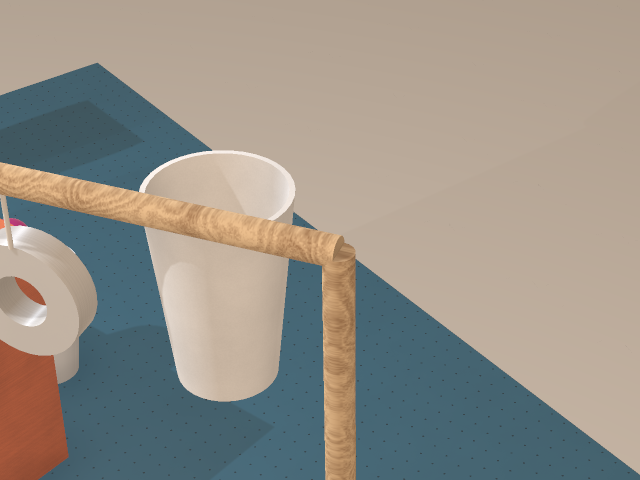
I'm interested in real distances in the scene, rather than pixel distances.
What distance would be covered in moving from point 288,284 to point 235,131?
1.478 m

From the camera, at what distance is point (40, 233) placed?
78.2cm

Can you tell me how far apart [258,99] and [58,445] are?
1.813 m

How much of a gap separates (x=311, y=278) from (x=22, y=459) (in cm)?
35.9

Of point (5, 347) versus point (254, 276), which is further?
point (5, 347)

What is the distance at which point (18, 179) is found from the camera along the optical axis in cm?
73.6

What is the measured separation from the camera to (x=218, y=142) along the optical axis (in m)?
2.844

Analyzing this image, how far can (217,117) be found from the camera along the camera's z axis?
9.581 feet

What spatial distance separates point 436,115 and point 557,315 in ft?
2.130

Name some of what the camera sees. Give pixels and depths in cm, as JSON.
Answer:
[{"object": "cup", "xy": [220, 279], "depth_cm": 73.6}]

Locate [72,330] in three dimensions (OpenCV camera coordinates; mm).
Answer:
(-129, 47, 788)

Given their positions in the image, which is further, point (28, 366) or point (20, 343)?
point (28, 366)

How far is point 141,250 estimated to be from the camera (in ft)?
4.838

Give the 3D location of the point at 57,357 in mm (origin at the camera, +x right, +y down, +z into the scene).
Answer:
(-225, 101, 1293)

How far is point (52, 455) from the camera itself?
121.9 centimetres

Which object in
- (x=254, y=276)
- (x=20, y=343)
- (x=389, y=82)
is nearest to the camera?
(x=254, y=276)

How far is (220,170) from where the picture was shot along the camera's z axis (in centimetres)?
78.4

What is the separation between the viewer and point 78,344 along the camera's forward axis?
4.313 ft
